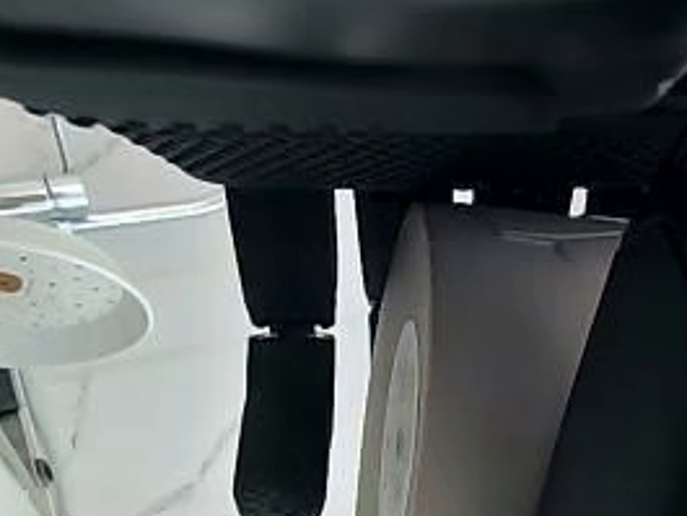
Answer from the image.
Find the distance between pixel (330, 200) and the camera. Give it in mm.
140 mm
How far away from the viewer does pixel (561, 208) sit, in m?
0.097 m
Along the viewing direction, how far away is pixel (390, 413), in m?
0.106 m
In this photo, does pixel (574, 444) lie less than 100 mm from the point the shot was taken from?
yes
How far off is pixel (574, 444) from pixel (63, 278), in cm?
52.7 cm
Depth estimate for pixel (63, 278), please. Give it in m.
0.559 m
